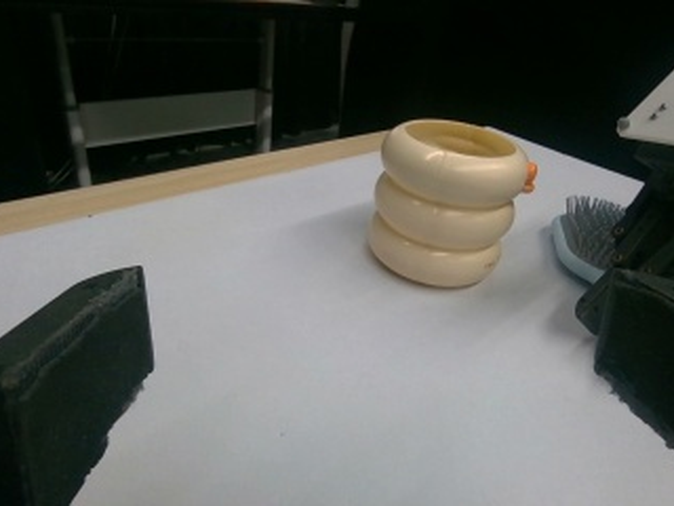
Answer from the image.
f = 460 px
Operator: How far away does the holder @ (441, 199) sit from the point where this was shot?
A. 5.5 inches B. 11.7 inches
Robot: B
Operator: Roughly how far is the holder @ (441, 199) from the spot at (108, 222) in the actual scene?
A. 10.0 inches B. 4.7 inches C. 21.5 inches
Robot: A
Operator: Estimate the camera's range to the spot at (203, 264).
A. 5.6 inches B. 8.5 inches C. 12.8 inches
Robot: C
Operator: From the camera, how far is the spot at (78, 273)?
A. 24.9 inches B. 11.8 inches C. 52.5 inches D. 110.6 inches
Robot: B
Operator: How far back from the lens is the spot at (622, 230)?
A. 19.9 inches B. 33.2 inches C. 55.4 inches D. 11.9 inches
Robot: D
Operator: So how far away from us is the spot at (144, 89) in this picture?
A. 66.3 inches B. 103.7 inches C. 162.3 inches
Robot: A
Operator: Where along the depth axis is the spot at (106, 266), counting from the camera?
A. 12.2 inches B. 32.2 inches C. 19.8 inches D. 52.3 inches
Robot: A
Operator: How far is the spot at (108, 222) from where the picture was taken?
A. 8.5 inches B. 14.1 inches
Robot: B
